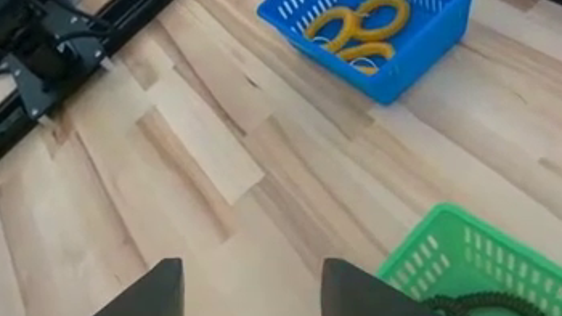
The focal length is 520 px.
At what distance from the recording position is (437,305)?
336mm

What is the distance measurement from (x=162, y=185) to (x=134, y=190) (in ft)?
0.117

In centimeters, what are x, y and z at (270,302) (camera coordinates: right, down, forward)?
(-0.9, 11.1, 39.4)

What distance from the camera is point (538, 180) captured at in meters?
0.369

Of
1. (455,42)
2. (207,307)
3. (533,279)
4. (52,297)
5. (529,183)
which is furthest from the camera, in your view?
(52,297)

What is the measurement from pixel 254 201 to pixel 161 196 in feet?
0.336

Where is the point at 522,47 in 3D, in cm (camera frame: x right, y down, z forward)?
(18.0, -8.3, 42.7)

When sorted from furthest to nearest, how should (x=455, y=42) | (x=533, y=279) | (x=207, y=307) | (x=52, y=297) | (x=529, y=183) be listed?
(x=52, y=297), (x=455, y=42), (x=207, y=307), (x=529, y=183), (x=533, y=279)

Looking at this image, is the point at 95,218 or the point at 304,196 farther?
the point at 95,218

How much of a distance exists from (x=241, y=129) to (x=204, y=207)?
0.084 m

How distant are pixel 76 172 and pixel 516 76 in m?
0.435

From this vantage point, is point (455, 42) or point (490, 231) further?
point (455, 42)

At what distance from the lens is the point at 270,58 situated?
53.1 centimetres

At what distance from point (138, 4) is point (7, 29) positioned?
0.549 feet

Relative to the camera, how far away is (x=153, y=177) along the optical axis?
51.2 cm

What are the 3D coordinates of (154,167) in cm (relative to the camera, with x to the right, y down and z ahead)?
(-12.9, 1.0, 51.7)

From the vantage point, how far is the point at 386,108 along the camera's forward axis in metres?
0.446

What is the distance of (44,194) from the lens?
1.857 feet

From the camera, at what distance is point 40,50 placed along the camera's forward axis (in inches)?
23.66

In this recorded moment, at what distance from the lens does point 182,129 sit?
0.528m

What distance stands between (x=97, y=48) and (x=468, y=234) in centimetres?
49.0

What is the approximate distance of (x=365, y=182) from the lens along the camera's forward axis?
41.7 centimetres

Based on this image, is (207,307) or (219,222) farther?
(219,222)
